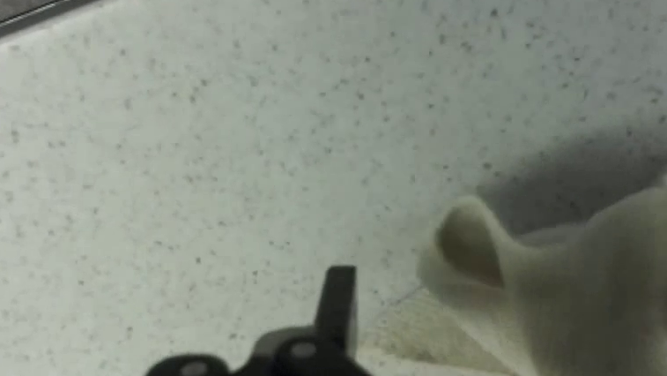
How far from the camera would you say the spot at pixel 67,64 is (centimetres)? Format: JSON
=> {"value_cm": 18.9}
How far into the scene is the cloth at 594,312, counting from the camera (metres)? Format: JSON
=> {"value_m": 0.168}
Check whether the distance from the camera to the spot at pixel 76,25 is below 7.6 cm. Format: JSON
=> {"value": false}
